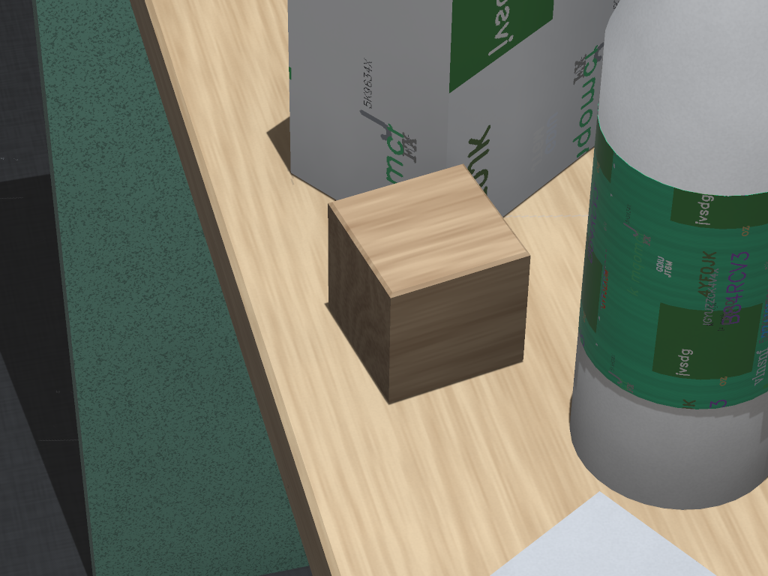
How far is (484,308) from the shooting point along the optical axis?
0.71m

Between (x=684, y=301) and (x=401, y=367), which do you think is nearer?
(x=684, y=301)

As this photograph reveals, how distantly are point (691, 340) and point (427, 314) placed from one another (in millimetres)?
87

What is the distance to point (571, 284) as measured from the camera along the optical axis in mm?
754

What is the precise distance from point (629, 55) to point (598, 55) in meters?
0.17

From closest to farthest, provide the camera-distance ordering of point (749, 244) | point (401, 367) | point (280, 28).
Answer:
point (749, 244), point (401, 367), point (280, 28)

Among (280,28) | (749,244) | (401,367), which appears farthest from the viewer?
(280,28)

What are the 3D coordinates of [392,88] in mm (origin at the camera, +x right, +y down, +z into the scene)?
(3, -58, 731)

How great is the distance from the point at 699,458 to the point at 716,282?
0.07 meters

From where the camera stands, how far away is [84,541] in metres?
1.53

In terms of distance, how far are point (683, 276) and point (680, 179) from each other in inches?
1.23

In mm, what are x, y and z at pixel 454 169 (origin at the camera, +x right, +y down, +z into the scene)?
(20, -34, 726)

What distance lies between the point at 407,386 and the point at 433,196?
55mm

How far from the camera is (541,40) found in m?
0.74

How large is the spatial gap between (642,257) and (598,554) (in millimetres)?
76

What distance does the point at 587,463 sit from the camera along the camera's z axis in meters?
0.70

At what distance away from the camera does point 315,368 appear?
0.73 m

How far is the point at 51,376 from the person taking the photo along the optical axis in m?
1.64

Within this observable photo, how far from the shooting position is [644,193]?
2.030 ft

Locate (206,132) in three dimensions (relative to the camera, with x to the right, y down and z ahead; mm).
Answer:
(-57, -50, 805)

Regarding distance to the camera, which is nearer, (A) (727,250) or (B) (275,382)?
(A) (727,250)

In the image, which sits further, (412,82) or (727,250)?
(412,82)

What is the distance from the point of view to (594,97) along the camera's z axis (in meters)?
0.79
